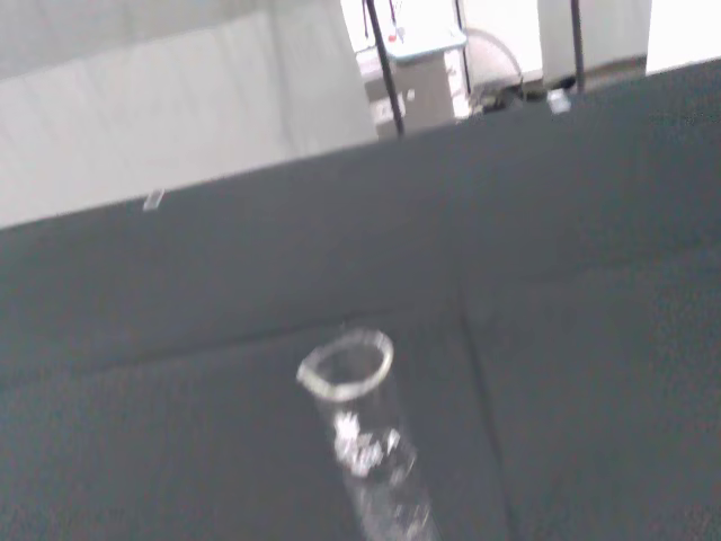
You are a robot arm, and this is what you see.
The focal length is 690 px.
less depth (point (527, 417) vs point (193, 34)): Point (527, 417).
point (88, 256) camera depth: 78.0 centimeters.
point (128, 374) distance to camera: 58.2 centimeters.
